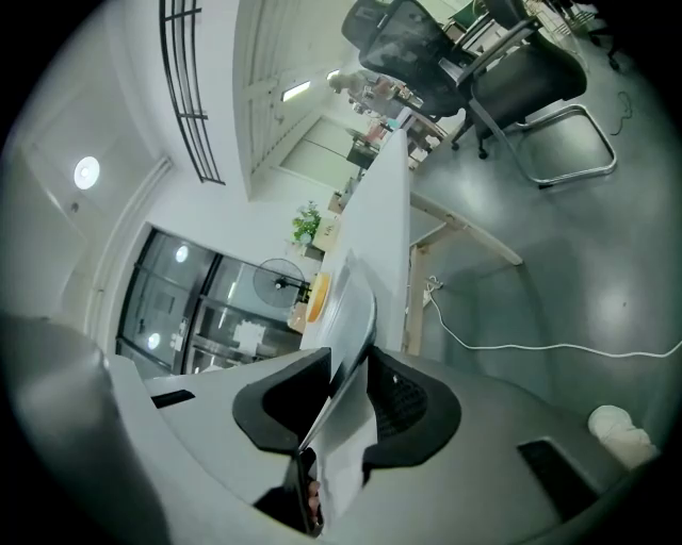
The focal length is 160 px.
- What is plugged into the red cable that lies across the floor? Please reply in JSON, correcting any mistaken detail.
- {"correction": "The cable lying across the floor is white, not red.", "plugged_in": "It cannot be determined from the photo."}
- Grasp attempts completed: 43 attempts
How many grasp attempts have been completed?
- 43 attempts
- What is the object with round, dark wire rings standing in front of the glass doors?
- It is an electric fan.
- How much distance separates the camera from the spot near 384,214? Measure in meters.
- It's roughly 0.24 meters from the lens.
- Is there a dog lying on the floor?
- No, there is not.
